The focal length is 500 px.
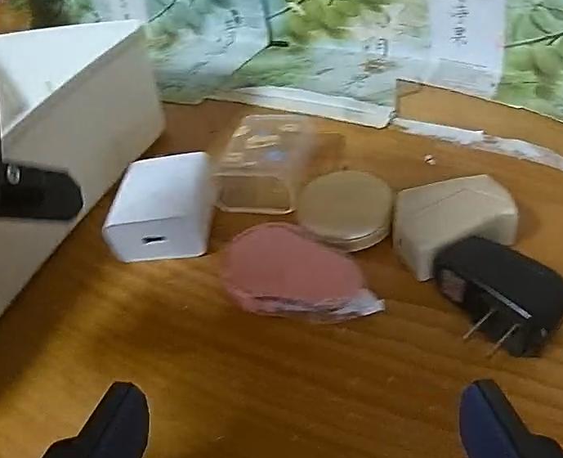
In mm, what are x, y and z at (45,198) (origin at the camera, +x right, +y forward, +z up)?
(-77, 151, 11)

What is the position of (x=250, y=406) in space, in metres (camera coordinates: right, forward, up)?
(-0.014, 0.207, -0.076)

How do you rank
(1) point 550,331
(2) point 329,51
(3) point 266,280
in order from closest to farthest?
(1) point 550,331 → (3) point 266,280 → (2) point 329,51

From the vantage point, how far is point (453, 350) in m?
0.21

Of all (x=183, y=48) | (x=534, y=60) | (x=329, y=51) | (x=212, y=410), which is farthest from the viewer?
(x=183, y=48)

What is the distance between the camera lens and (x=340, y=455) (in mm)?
185

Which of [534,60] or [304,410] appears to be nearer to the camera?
[304,410]

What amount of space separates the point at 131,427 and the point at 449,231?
0.555 ft

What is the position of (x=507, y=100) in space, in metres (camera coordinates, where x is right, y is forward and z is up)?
(0.159, 0.328, 0.094)

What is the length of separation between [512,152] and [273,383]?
0.20m

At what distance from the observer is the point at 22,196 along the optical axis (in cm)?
14.1

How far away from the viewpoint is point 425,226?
0.23 metres

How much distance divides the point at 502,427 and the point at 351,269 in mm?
145

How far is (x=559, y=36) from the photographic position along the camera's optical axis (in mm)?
302

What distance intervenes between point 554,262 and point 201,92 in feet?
0.98

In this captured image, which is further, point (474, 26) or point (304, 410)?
point (474, 26)

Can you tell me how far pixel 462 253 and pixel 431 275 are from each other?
0.070 ft

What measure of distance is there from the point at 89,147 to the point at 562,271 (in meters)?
0.28

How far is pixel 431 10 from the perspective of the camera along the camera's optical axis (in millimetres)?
347

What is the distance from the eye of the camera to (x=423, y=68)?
14.63 inches

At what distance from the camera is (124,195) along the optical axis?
0.916ft

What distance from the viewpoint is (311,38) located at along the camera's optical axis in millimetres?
425
